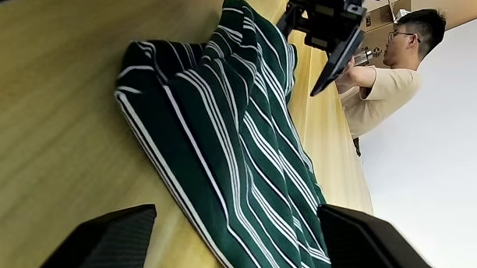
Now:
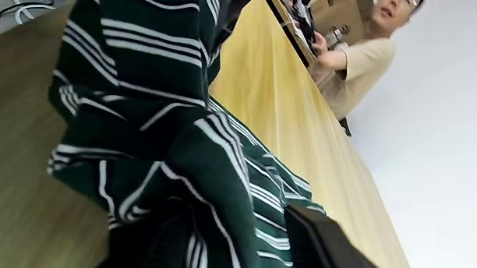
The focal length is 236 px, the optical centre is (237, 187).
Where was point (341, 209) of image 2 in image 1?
hidden
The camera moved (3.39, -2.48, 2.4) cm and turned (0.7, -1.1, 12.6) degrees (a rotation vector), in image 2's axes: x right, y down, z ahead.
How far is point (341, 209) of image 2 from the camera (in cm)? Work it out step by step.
Same point in image 1: hidden, so can't triangulate
Estimated depth: about 45.6 cm
